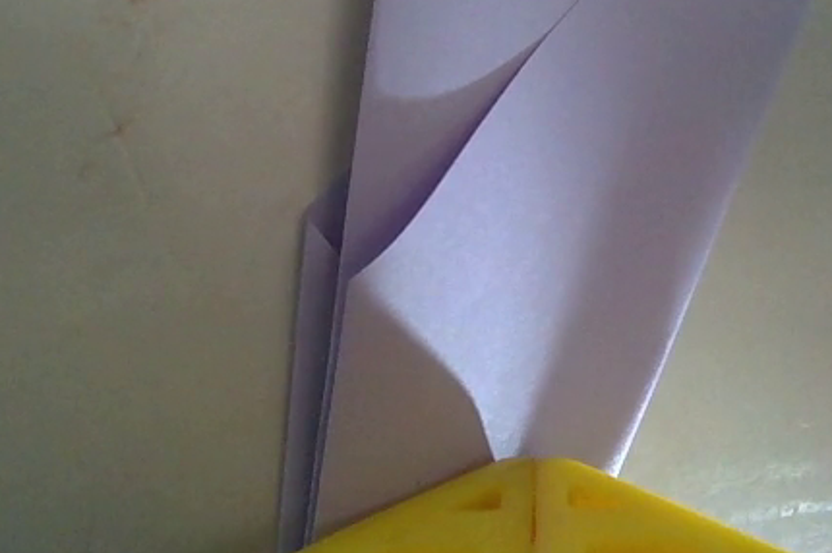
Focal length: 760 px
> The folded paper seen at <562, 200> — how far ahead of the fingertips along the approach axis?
About 0.017 meters
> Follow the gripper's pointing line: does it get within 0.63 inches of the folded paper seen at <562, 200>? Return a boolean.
False
